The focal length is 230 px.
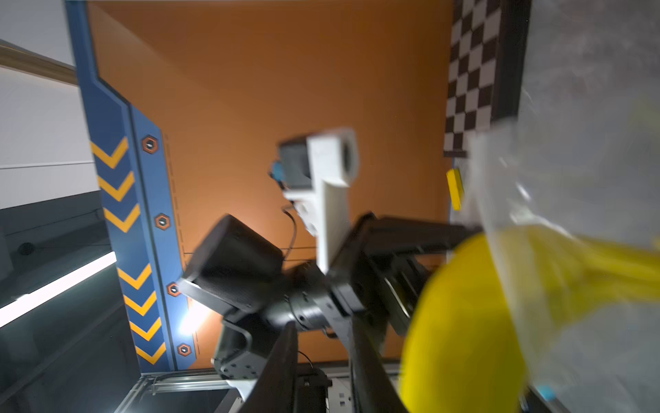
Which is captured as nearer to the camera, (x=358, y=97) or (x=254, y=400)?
(x=254, y=400)

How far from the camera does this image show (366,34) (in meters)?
0.582

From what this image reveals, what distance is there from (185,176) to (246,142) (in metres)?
0.191

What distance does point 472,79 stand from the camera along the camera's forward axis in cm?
45.3

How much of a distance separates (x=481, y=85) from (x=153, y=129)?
0.754 meters

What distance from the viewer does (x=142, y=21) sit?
1.826 ft

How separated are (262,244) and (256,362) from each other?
3.90 inches

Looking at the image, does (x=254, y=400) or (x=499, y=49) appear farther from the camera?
(x=499, y=49)

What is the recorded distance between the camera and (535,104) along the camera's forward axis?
0.364 meters

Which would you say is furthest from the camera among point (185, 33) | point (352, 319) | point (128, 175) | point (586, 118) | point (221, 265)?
point (128, 175)

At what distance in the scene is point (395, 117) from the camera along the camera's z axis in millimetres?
621

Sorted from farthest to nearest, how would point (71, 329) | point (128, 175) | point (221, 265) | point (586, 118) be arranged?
point (71, 329) > point (128, 175) > point (586, 118) > point (221, 265)

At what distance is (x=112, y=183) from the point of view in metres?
0.619

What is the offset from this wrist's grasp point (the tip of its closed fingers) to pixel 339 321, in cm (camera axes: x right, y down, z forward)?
(0.9, 1.5, 4.0)

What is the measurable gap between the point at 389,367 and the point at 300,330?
67.8 centimetres

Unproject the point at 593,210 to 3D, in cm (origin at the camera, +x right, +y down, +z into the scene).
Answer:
(34.3, 1.1, 29.2)

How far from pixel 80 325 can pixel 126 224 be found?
2.063 metres

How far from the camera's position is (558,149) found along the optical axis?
1.086 feet

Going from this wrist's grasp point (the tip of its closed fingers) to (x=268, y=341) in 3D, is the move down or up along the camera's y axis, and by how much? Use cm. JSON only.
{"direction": "down", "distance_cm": 6.8}

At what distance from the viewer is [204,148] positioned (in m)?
0.616

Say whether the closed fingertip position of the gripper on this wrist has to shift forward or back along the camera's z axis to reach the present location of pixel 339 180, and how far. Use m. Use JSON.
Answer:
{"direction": "forward", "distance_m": 0.045}

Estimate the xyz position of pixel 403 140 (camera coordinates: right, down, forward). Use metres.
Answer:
(0.220, -0.156, 0.632)

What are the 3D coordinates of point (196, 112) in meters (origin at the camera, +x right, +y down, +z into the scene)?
(-0.328, -0.215, 0.599)

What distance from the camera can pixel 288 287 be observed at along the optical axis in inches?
7.91

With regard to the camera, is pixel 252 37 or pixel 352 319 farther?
pixel 252 37

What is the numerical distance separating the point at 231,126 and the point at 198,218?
257 mm

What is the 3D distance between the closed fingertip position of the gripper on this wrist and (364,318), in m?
0.048
